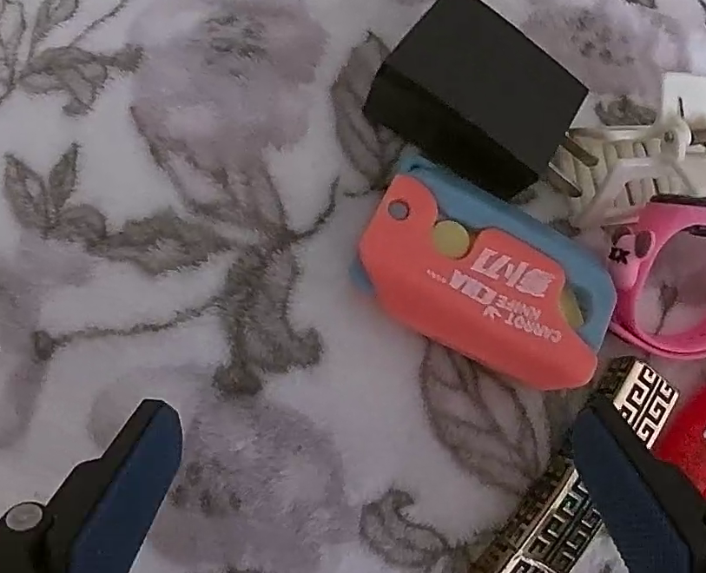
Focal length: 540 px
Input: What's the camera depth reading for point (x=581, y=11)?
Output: Approx. 16 cm
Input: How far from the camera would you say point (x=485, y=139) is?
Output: Approx. 13 cm
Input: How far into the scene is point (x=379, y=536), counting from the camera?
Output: Approx. 14 cm
